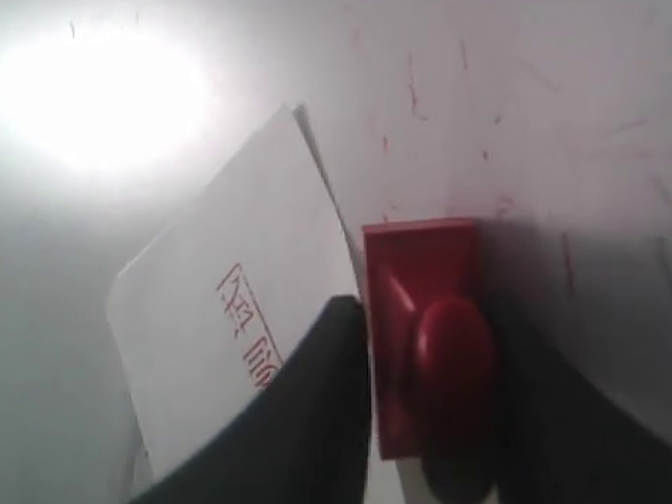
Would the gripper's fingertips need to travel 2 inches or less in a straight line to reach the red stamp at <428, 323>?
Yep
Which way along the left-right axis of the frame is the white paper at <223, 280> from the hand?
Left
Relative to the red stamp at <428, 323>, is the white paper at <223, 280> farther from or closer to the camera?
Farther
